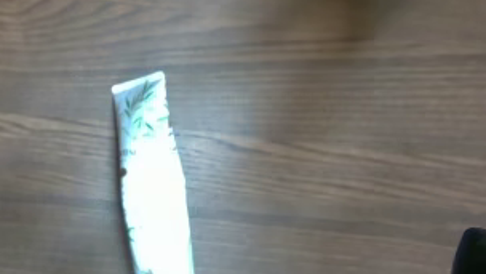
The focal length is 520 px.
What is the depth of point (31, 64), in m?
0.50
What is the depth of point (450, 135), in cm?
54.5
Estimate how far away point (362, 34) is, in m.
0.56
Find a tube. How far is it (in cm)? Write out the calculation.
Pixel: (154, 189)
Opposite edges: (124, 203), (184, 197)
Size in the image = sqrt((184 - 124)^2 + (203 - 197)^2) = 60 px
Actual size: about 5.3 cm
Depth = focal length * actual size / size in the image = 520 * 5.3 / 60 = 45.9 cm
